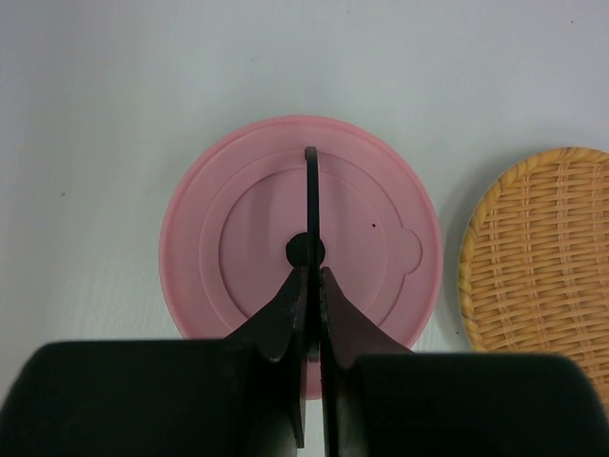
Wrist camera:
Query: 50 centimetres: is the surface at 501,335 farther than that from the camera?
Result: nope
Query: 55 centimetres: is the surface at 346,93 farther than that from the camera?
Result: nope
Query: 10 centimetres: is the surface at 396,58 farther than that from the camera?
Result: yep
Query: 9.1 centimetres: is the surface at 76,59 farther than that from the camera?
Result: yep
Query: 16 centimetres: is the surface at 454,303 farther than that from the camera?
Result: yep
Query: 30 centimetres: is the surface at 10,114 farther than that from the camera?
Result: nope
Query: How far is the surface at 355,403 located from the surface at 10,114?
Result: Close to 26.5 centimetres.
Query: At what distance from the camera does the surface at 355,403 appear?
Result: Roughly 3.1 centimetres.
